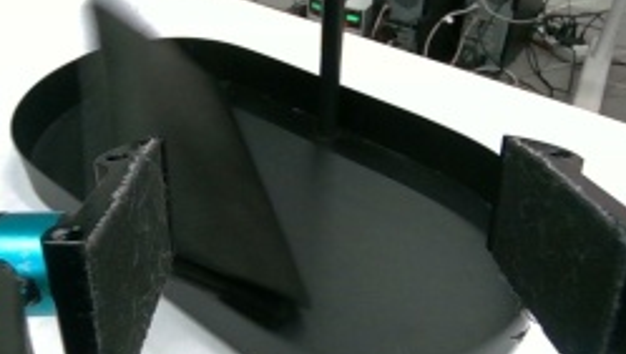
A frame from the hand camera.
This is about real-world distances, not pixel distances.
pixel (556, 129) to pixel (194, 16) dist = 30.3 cm.
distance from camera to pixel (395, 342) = 21.9 cm.
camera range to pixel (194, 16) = 47.4 cm.
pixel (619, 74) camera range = 176.3 cm.
